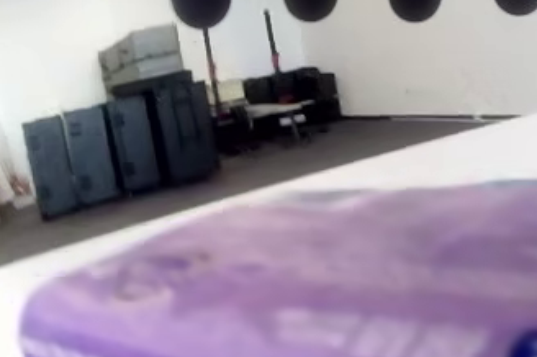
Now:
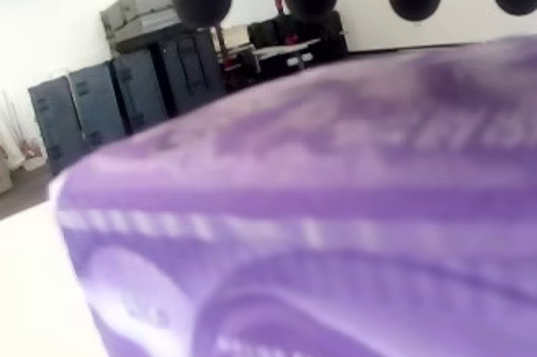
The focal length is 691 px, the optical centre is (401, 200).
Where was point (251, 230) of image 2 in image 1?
out of view
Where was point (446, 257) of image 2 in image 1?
out of view
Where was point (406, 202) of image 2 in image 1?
out of view
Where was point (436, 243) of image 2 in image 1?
out of view
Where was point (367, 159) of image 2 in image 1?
out of view
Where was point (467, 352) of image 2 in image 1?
out of view
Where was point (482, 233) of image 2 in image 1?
out of view
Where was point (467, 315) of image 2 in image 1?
out of view
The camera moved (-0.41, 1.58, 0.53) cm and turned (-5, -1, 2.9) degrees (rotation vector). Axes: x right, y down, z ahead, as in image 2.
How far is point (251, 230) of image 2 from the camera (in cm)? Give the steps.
In image 1: out of view, so can't triangulate
Estimated depth ≈ 7.8 cm
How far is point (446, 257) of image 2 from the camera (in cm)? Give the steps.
In image 1: out of view, so can't triangulate
Estimated depth ≈ 6.5 cm
